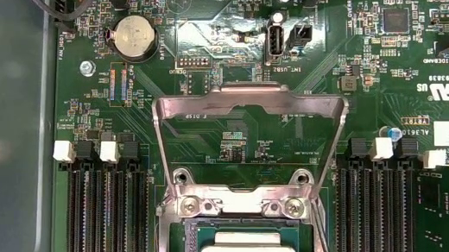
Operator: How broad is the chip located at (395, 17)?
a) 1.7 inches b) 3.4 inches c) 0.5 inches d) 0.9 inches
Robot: c) 0.5 inches
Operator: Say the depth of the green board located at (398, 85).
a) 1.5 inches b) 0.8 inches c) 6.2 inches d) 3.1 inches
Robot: c) 6.2 inches
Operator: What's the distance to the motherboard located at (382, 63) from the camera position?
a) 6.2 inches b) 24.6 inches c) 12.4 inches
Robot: a) 6.2 inches
